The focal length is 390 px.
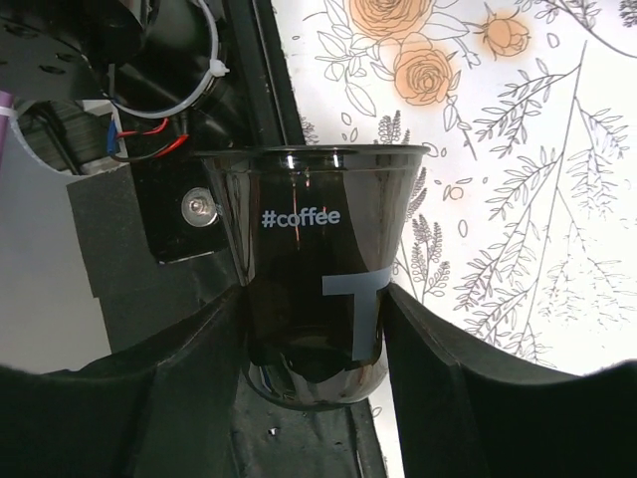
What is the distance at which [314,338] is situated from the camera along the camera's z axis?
0.403 ft

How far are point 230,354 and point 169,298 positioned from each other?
0.103 meters

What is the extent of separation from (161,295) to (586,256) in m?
0.208

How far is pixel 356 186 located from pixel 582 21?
0.482ft

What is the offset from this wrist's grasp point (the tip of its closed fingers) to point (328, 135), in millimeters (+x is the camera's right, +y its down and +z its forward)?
(6, -71, 41)

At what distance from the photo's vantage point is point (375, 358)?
13.2 cm

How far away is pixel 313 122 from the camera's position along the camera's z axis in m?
0.192

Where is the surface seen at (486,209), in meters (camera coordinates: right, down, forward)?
(0.077, -0.016, 0.179)

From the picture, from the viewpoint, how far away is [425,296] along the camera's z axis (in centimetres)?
18.5

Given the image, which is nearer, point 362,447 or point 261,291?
point 261,291

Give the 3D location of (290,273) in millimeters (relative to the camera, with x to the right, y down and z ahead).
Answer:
(-9, 9, 117)

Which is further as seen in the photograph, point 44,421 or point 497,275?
point 497,275

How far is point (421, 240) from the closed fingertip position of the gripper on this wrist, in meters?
0.064

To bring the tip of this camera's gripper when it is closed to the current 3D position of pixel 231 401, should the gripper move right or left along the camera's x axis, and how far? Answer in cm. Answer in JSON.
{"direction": "left", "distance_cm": 2.6}

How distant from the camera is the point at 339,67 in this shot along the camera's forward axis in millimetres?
189

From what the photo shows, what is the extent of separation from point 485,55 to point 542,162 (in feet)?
0.183

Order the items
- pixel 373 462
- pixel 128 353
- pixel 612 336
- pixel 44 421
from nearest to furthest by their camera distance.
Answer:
pixel 44 421
pixel 128 353
pixel 612 336
pixel 373 462

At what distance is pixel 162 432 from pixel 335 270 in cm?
6.4

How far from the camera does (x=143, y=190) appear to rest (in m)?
0.203

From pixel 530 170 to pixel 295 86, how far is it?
0.118 m

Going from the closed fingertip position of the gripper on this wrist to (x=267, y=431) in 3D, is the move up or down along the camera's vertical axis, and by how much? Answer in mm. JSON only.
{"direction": "down", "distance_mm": 78}

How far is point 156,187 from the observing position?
0.660ft

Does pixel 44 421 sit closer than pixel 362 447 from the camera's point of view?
Yes

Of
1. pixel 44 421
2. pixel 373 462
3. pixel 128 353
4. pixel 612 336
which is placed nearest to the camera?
pixel 44 421

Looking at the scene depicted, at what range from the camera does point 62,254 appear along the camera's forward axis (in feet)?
0.717

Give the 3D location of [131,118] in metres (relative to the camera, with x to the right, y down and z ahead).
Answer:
(-0.095, -0.064, 0.198)

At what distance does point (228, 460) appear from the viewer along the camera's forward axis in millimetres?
202
